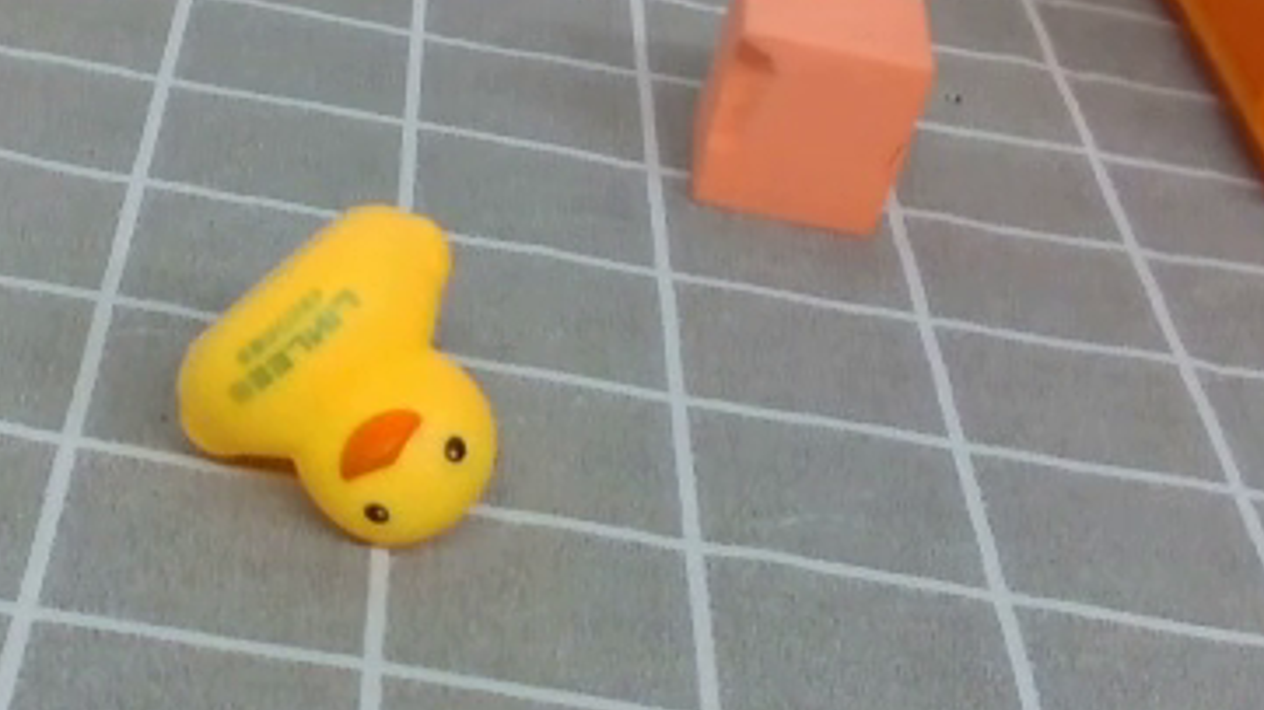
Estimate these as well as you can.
<question>Let's figure out how wide the rubber duck is.
(1) 4.0 cm (2) 2.2 cm</question>
<answer>(1) 4.0 cm</answer>
<question>Depth reading at the rubber duck?
(1) 19.7 cm (2) 29.2 cm</question>
<answer>(2) 29.2 cm</answer>
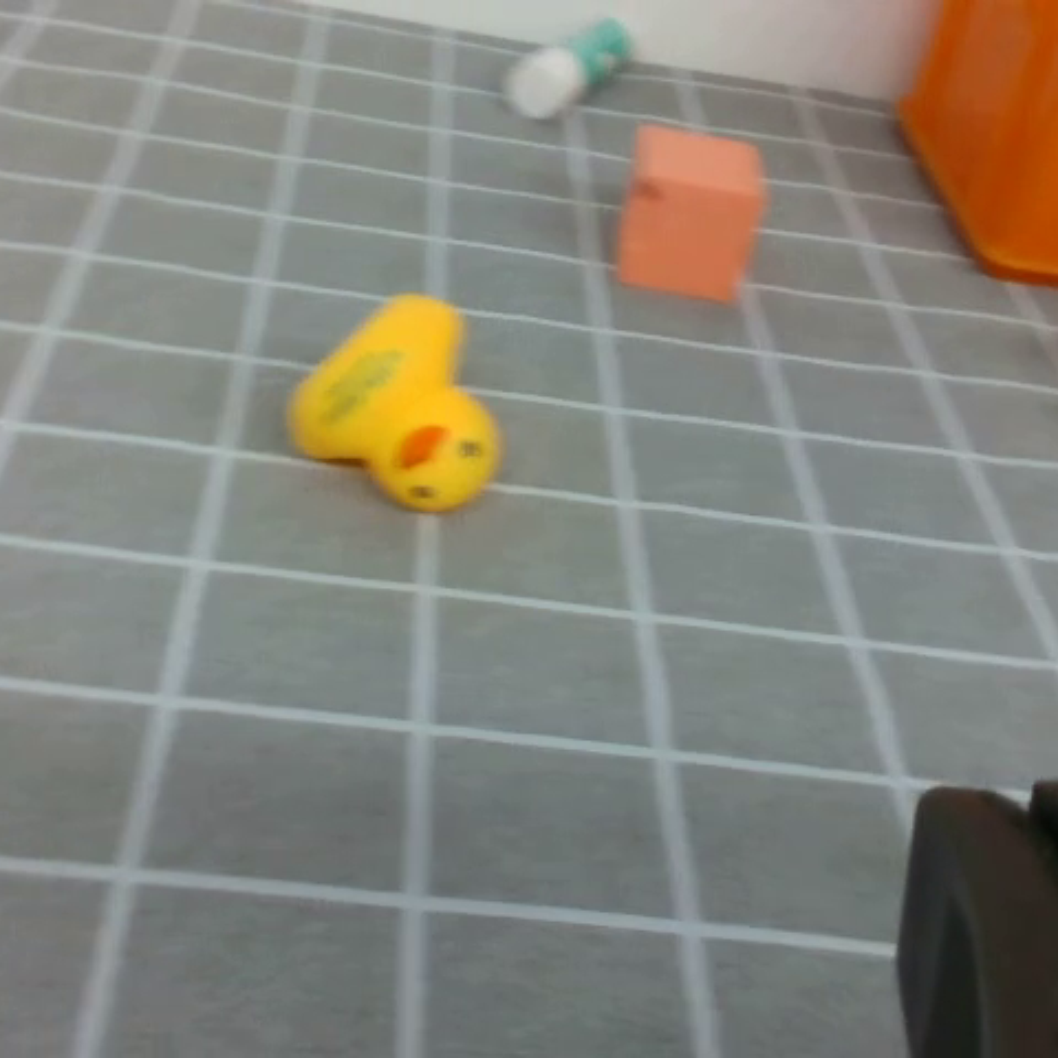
<question>Let's figure out how wide the salmon cube is.
(1) 17.0 cm (2) 8.2 cm (3) 3.9 cm</question>
<answer>(3) 3.9 cm</answer>
<question>Depth reading at the yellow toy duck?
(1) 28.8 cm (2) 13.3 cm</question>
<answer>(1) 28.8 cm</answer>
